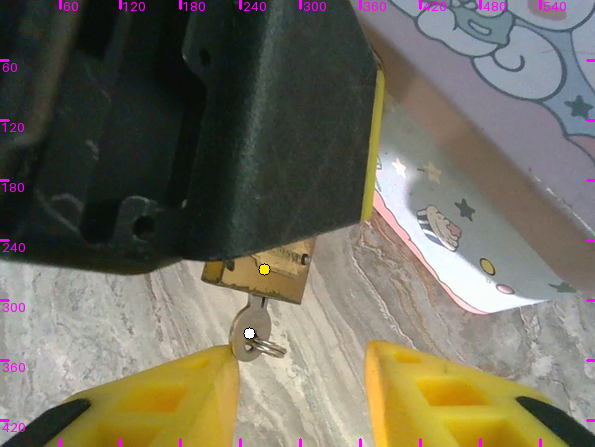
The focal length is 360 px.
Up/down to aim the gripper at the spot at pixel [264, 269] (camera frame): up
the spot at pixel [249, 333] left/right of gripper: left
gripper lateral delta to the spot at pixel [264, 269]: 0.01 m left
